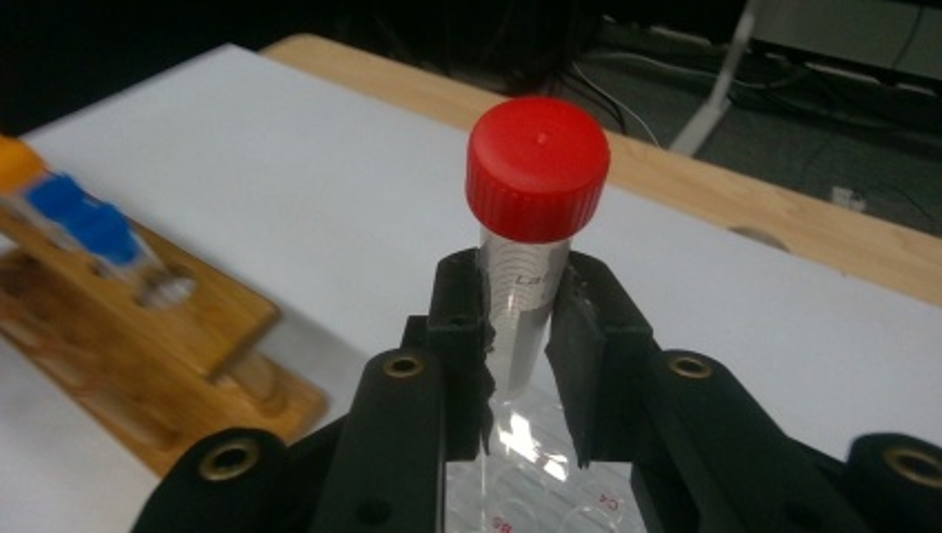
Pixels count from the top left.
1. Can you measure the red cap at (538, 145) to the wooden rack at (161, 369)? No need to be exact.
around 26 cm
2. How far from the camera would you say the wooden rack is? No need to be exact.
around 24 cm
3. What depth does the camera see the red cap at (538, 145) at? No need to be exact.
around 6 cm
